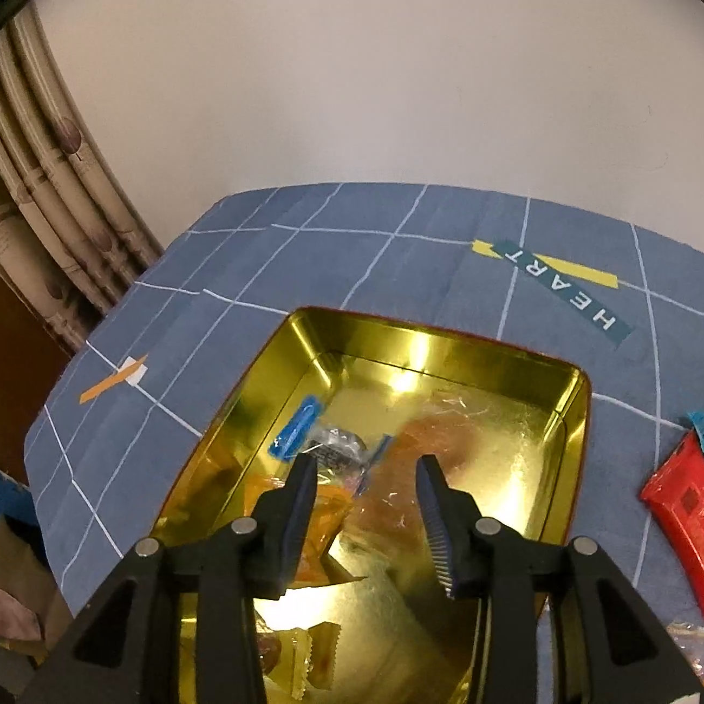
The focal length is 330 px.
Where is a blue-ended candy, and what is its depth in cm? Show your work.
Location: (297, 427)
Edge pixels: (277, 459), (317, 398)
Size in the image = √((317 - 277)² + (459 - 398)²) = 73 px
True size ≈ 4.5 cm
Depth = focal length × true size / size in the image = 330 × 4.5 / 73 = 20.3 cm
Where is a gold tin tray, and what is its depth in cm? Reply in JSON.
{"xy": [565, 390], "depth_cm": 14.8}
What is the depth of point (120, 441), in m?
0.244
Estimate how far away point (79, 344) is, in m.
0.721
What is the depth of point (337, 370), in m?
0.226
